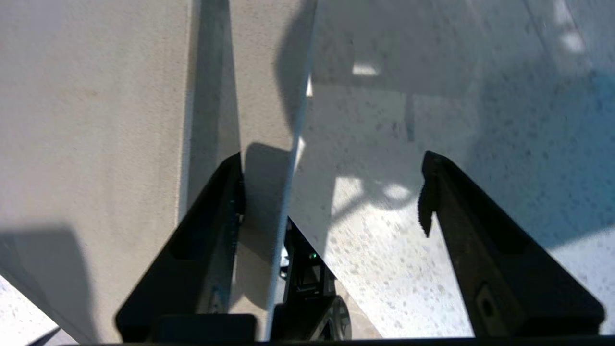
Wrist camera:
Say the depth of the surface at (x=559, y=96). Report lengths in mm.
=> 149
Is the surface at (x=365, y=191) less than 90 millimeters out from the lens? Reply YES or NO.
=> NO
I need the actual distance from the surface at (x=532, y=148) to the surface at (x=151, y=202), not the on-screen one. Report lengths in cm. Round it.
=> 20
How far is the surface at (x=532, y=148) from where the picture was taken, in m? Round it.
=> 0.16
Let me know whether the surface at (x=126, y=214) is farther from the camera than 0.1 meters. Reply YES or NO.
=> YES
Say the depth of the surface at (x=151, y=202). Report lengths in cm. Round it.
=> 16
